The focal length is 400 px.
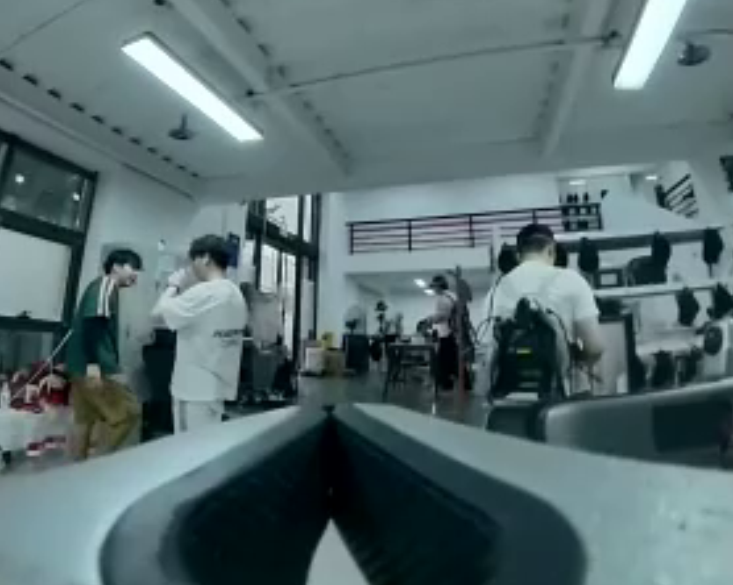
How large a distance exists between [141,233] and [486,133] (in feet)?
11.039

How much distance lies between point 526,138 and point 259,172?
2609 mm

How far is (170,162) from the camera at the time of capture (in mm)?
3596

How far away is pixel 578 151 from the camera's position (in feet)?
10.505

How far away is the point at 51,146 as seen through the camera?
254.4 centimetres

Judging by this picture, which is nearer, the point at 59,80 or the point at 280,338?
the point at 59,80

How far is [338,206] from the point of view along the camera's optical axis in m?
5.549

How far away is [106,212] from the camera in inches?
119.79

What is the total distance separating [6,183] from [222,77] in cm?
197.0

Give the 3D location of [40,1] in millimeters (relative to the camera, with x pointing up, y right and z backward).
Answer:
(1510, -1765, -1330)

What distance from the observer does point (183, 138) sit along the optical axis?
2357 mm

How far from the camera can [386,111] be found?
9.209ft

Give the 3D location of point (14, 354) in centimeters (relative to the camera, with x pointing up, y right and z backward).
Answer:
(-64.6, -274.5, -250.7)

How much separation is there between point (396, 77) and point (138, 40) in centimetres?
163.9

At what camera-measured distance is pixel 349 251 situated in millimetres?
5582

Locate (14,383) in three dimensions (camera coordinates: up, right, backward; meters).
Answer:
(-0.850, -2.632, -2.411)

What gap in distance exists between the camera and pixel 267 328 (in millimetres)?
5237

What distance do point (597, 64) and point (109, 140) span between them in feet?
12.775

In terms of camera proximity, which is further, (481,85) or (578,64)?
(481,85)

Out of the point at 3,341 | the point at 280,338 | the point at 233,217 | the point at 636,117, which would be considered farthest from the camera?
the point at 280,338

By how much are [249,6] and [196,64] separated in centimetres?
66.1

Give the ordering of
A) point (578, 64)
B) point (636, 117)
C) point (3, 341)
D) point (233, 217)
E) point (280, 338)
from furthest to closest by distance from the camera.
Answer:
point (280, 338) → point (233, 217) → point (636, 117) → point (3, 341) → point (578, 64)

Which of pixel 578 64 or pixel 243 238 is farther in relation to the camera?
pixel 243 238
